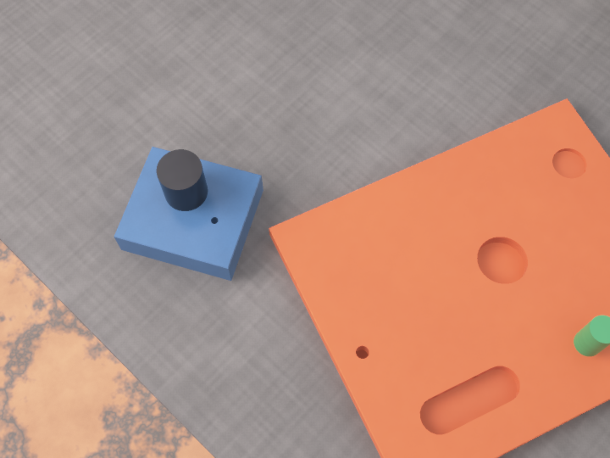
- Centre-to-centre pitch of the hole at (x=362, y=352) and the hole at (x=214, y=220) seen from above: 11.1 centimetres
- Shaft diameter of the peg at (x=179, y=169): 2.5 centimetres
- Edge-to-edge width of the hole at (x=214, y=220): 0.4 centimetres
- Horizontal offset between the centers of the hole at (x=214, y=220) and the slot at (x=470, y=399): 17.2 centimetres
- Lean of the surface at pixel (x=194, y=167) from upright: 90 deg
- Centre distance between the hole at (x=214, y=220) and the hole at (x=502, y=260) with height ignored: 16.6 centimetres
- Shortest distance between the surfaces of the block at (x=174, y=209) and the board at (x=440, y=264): 1.2 centimetres
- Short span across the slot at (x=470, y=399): 2.0 centimetres
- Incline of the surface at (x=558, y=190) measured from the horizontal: 0 deg
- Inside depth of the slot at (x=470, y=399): 0.7 centimetres
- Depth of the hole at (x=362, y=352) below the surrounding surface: 0.9 centimetres
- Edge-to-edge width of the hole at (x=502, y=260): 2.9 centimetres
